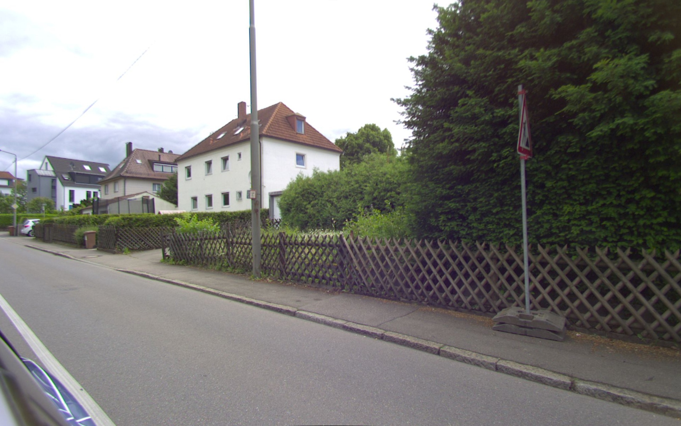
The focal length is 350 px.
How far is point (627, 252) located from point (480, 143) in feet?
7.20

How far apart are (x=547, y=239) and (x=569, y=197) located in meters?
0.58

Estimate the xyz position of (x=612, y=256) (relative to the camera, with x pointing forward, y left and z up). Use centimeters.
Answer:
(415, -325, -50)

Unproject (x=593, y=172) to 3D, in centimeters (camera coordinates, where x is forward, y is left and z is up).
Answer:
(430, -314, 46)

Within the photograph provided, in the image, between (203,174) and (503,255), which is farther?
(203,174)

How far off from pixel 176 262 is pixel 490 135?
33.4ft

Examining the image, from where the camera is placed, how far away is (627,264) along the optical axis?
4.05m

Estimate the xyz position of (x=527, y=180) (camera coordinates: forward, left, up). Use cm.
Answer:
(470, -256, 41)

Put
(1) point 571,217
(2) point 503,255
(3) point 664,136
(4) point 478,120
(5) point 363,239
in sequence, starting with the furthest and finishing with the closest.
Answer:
(5) point 363,239 → (4) point 478,120 → (2) point 503,255 → (1) point 571,217 → (3) point 664,136

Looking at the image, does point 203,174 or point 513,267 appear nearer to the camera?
point 513,267

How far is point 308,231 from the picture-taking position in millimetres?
12793

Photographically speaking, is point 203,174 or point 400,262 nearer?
point 400,262

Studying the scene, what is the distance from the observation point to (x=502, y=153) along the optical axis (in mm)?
4694

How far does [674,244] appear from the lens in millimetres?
4019

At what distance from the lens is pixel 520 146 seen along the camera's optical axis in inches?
186

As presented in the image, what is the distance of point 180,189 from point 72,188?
50.1m

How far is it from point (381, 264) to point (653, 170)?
3.78 metres

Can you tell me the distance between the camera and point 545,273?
4.56 m

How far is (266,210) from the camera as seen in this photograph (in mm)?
22304

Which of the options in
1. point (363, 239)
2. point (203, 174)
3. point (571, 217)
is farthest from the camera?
point (203, 174)

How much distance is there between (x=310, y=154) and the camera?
1133 inches

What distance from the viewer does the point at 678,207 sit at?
4023 millimetres

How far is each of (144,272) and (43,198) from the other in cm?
7414
